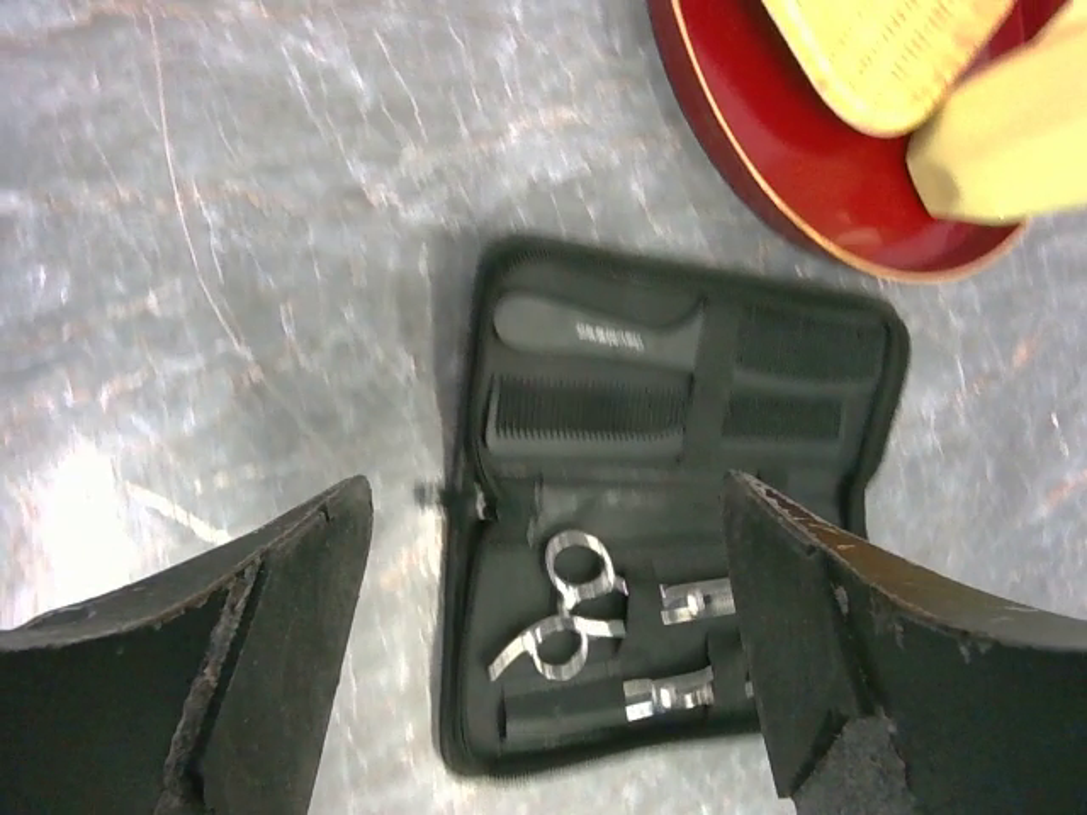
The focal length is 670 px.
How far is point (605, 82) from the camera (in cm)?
29.0
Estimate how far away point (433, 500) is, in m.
0.258
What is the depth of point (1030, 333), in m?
0.423
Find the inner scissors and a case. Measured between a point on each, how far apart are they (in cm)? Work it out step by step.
Inner scissors: at (571, 593), depth ≈ 27.1 cm
Case: at (632, 381), depth ≈ 27.6 cm
Gap in the image plane ≈ 9.0 cm
Depth gap = 27.6 - 27.1 = 0.5 cm
Straight-line distance = √(gap in the image plane² + depth gap²) = √(9.0² + 0.5²) = 9.0 cm
